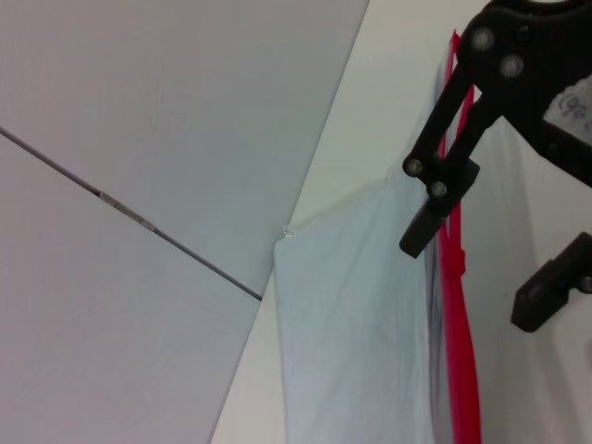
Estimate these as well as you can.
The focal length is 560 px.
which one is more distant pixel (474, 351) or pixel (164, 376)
pixel (164, 376)
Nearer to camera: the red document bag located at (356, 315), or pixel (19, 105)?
pixel (19, 105)
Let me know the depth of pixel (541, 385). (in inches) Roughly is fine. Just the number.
11
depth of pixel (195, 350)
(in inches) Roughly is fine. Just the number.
16
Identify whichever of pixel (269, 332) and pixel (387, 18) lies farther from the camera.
pixel (387, 18)
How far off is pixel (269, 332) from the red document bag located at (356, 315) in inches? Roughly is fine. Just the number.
3
